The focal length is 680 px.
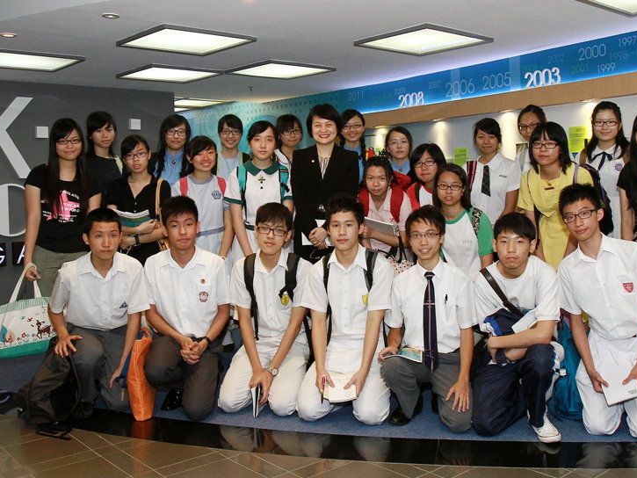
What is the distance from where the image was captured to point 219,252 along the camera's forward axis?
5.51m

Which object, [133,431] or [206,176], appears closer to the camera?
[133,431]

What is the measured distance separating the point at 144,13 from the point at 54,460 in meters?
3.23

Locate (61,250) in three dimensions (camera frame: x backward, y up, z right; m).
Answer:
(-4.87, -0.09, -1.86)

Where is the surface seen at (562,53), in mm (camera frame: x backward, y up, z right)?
(-6874, 1879, 2468)

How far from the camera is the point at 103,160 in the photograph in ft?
18.4

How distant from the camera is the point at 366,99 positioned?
9.27 metres

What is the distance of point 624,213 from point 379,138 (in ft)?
15.2

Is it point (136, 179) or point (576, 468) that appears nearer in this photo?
point (576, 468)

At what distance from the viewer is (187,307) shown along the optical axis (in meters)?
4.44

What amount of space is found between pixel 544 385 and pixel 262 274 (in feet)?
6.06

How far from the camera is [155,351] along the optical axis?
432 centimetres

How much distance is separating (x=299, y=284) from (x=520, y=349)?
1426mm

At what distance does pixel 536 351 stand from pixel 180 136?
3.35m

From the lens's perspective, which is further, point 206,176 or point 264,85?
point 264,85

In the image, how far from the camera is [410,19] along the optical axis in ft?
18.1

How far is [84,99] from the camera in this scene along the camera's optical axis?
8.52 metres

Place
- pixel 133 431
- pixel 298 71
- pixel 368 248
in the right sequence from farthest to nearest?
pixel 298 71 → pixel 368 248 → pixel 133 431

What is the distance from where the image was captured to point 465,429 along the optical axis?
3.95 m

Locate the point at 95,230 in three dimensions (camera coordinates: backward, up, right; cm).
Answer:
(-433, 5, -144)

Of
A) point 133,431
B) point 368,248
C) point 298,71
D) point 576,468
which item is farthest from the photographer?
point 298,71

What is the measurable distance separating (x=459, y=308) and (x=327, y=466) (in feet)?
4.07

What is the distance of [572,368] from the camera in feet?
13.6
